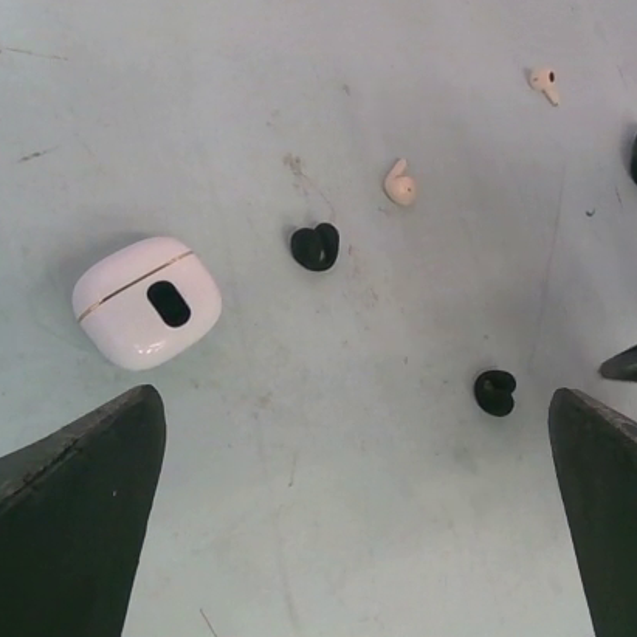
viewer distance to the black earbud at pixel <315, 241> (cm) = 31.6
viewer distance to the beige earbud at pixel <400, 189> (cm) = 36.2
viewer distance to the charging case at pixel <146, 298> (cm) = 24.8
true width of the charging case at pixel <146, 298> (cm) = 5.1
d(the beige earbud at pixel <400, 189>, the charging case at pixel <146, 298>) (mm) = 165
